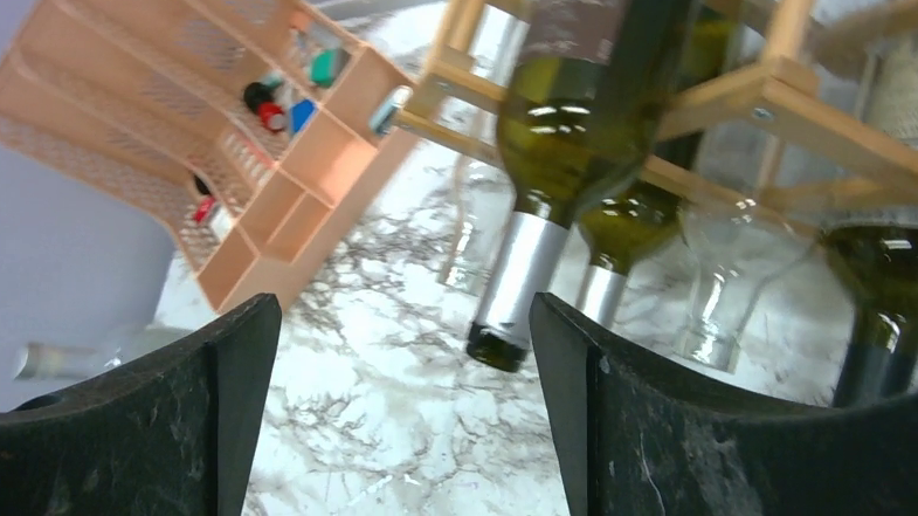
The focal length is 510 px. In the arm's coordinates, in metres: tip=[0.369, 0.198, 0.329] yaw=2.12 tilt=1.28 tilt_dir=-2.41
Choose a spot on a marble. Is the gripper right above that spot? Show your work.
Marble: pixel (406, 433)
Going straight down, the gripper lands at: (509, 339)
Gap right in the image ≈ -0.203 m
Gap up in the image ≈ -0.040 m
Image right, in the arm's axes = (cos(yaw), sin(yaw)) = (cos(2.12), sin(2.12)) = (-0.522, 0.853)
Image up, in the arm's axes = (-sin(yaw), cos(yaw)) = (-0.853, -0.522)
Move = gap right · image right + gap up · image up = -0.203 · (-0.522, 0.853) + (-0.040) · (-0.853, -0.522) = (0.140, -0.152) m
Goal = tip + move = (0.369, 0.198) + (0.140, -0.152) = (0.509, 0.046) m
Distance to move = √(0.140² + (-0.152)²) = 0.207 m
Lined up (within 0.02 m)? 0.207 ≥ 0.02, so no
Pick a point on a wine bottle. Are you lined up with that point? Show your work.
Wine bottle: pixel (871, 238)
Going straight down, the gripper lands at: (509, 339)
Gap right in the image ≈ 0.156 m
Gap up in the image ≈ 0.057 m
Image right, in the arm's axes = (cos(yaw), sin(yaw)) = (cos(2.12), sin(2.12)) = (-0.522, 0.853)
Image up, in the arm's axes = (-sin(yaw), cos(yaw)) = (-0.853, -0.522)
Move = gap right · image right + gap up · image up = 0.156 · (-0.522, 0.853) + 0.057 · (-0.853, -0.522) = (-0.130, 0.103) m
Goal = tip + move = (0.369, 0.198) + (-0.130, 0.103) = (0.239, 0.301) m
Distance to move = √((-0.130)² + 0.103²) = 0.166 m
Lined up (within 0.02 m)? 0.166 ≥ 0.02, so no
